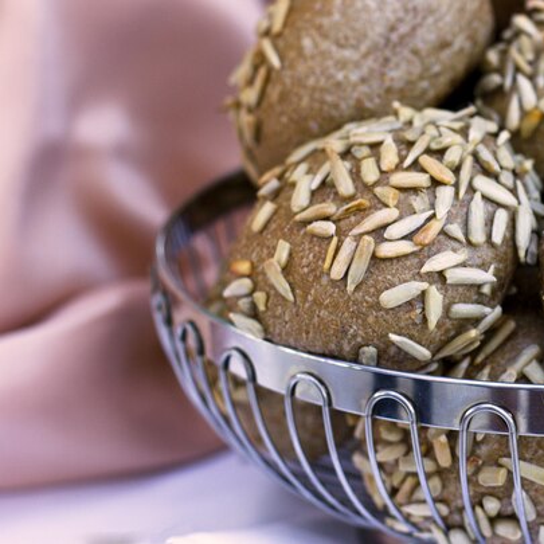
**Question:** Find the true width of the seed-crusted roll at column 387, row 241.
**Answer:** About 0.079 m.

**Question:** From this vantage point, how far off is the sunflower seed at column 360, row 262?
**Answer:** About 0.345 m.

**Question:** Roughly how long would you say the sunflower seed at column 360, row 262 is?
**Answer:** About 0.014 m.

